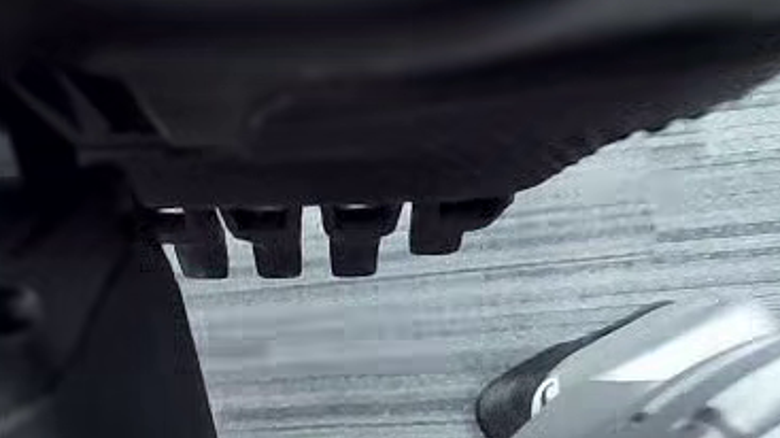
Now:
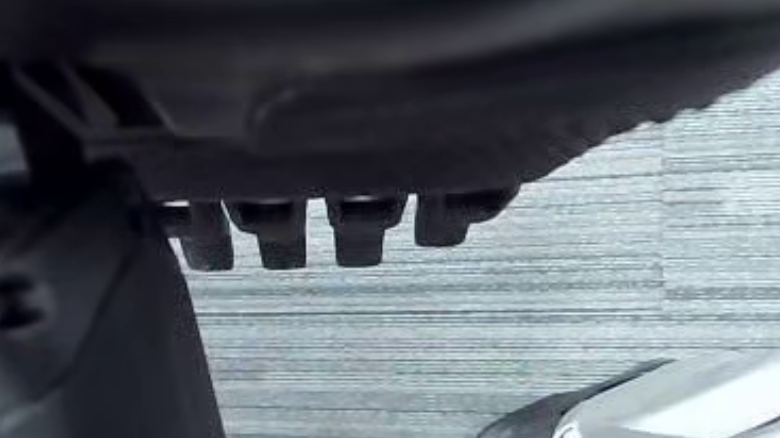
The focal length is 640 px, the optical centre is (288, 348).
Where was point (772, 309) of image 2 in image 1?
[764, 243]
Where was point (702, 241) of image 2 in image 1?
[688, 183]
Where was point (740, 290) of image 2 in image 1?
[731, 227]
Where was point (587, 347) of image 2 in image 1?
[584, 296]
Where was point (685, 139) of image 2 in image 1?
hidden
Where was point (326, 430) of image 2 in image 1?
[332, 398]
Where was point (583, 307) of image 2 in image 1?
[576, 257]
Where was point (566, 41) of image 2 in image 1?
on the gripper
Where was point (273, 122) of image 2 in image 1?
on the gripper
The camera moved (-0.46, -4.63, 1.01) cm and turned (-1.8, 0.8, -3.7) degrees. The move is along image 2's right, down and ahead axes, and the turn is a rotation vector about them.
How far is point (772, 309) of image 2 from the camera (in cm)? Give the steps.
In image 1: (764, 243)
Lens distortion: small
Without the rotation = (764, 243) rotated by (1.8, -0.8, 3.7) degrees = (759, 254)
Disparity in y = 254 − 309 = -55 px
Pixels from centre = 254 − 348 = -94 px
Depth = (focal length × move down − pixels from centre × move ahead) / disparity = (640 × (-4.63) − (-94) × 1.01) / (-55) = (-2963.2 − (-94.94)) / (-55) = -2868.26 / (-55) = 52.2 cm
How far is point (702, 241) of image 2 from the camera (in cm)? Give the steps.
In image 1: (688, 183)
Lens distortion: small
Without the rotation = (688, 183) rotated by (1.8, -0.8, 3.7) degrees = (689, 189)
Disparity in y = 189 − 241 = -52 px
Pixels from centre = 189 − 348 = -159 px
Depth = (focal length × move down − pixels from centre × move ahead) / disparity = (640 × (-4.63) − (-159) × 1.01) / (-52) = (-2963.2 − (-160.59)) / (-52) = -2802.61 / (-52) = 53.9 cm
